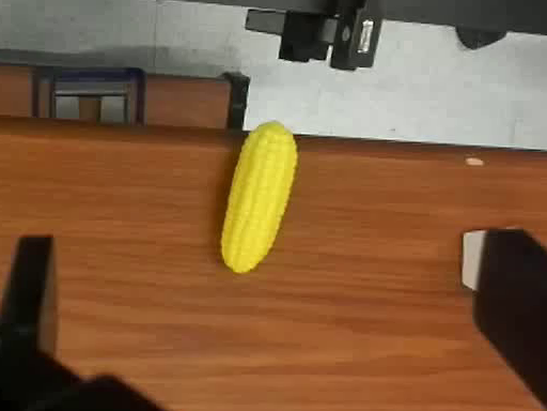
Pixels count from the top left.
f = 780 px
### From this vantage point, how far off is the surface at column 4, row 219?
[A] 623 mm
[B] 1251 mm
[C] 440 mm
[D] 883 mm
C

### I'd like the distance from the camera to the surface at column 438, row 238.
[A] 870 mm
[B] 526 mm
B

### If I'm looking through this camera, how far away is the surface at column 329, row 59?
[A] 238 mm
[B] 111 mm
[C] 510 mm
C

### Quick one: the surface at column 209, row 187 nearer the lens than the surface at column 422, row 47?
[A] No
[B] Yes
B

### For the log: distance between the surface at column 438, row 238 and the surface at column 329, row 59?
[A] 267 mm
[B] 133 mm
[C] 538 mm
B

